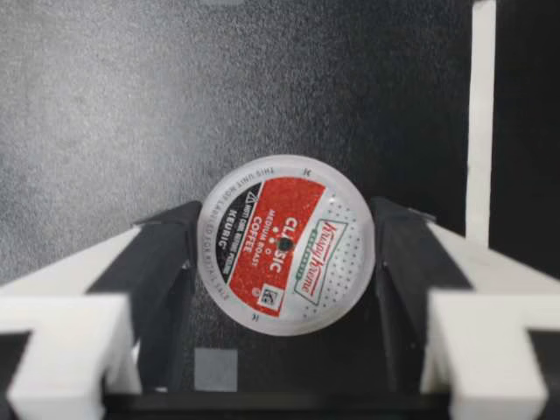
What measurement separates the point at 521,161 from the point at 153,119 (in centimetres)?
15.1

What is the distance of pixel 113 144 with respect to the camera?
238 millimetres

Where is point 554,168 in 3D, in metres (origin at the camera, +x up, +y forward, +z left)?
(0.019, 0.217, -0.108)

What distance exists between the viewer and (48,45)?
239 mm

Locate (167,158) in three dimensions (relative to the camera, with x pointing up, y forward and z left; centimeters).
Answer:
(2.5, 23.5, 4.6)

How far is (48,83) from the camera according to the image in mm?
240

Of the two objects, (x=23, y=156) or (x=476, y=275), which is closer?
(x=476, y=275)

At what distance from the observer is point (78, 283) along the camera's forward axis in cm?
7.5

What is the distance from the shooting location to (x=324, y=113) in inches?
8.95

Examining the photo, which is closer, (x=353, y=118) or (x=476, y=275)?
(x=476, y=275)

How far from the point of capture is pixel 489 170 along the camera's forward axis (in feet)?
0.723

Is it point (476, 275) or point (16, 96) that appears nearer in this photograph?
point (476, 275)

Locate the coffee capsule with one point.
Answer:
[288, 245]

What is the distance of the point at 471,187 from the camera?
221 mm

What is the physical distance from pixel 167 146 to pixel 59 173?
0.050m

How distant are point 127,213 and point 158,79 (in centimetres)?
5.9

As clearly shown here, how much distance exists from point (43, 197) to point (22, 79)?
0.052 m

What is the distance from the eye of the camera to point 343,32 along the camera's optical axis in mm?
225
